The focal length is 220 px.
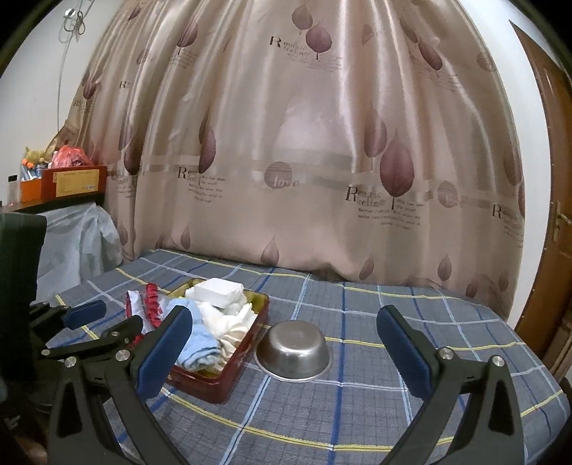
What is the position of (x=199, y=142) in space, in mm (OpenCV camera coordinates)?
(-272, -320, 614)

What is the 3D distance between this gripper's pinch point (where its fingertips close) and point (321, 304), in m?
0.39

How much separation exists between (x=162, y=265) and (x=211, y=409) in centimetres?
49.8

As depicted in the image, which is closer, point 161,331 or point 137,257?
point 161,331

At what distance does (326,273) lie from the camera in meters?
0.61

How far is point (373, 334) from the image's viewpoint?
1.278 feet

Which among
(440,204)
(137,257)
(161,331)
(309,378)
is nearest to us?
(161,331)

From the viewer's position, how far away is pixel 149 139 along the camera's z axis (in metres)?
0.56

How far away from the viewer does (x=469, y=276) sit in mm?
540

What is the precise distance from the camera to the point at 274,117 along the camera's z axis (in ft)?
1.80

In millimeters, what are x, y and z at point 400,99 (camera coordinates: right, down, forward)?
(296, -366, 417)

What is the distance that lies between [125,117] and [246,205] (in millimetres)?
583

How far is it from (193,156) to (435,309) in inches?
33.45

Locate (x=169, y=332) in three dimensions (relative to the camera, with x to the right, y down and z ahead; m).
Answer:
(-0.052, 0.040, 0.083)

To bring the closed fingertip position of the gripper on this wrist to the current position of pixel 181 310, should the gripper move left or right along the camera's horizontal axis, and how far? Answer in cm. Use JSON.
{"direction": "left", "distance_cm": 5.4}

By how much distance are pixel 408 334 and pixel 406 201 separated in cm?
49.7

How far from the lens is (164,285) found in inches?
18.84

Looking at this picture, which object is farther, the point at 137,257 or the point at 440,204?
the point at 137,257

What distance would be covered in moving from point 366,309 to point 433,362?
458mm

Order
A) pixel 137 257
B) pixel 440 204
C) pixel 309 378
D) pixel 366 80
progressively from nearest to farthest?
pixel 309 378, pixel 366 80, pixel 440 204, pixel 137 257

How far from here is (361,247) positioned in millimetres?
576

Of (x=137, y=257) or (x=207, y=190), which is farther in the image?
(x=137, y=257)

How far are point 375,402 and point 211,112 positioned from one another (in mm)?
766

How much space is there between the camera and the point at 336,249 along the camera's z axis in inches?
23.45

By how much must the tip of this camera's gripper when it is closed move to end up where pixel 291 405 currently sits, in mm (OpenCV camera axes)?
(8, 169, 95)

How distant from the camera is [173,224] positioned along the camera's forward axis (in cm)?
70.8

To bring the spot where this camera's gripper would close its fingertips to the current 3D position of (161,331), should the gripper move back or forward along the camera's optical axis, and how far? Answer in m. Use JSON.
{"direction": "back", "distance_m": 0.048}
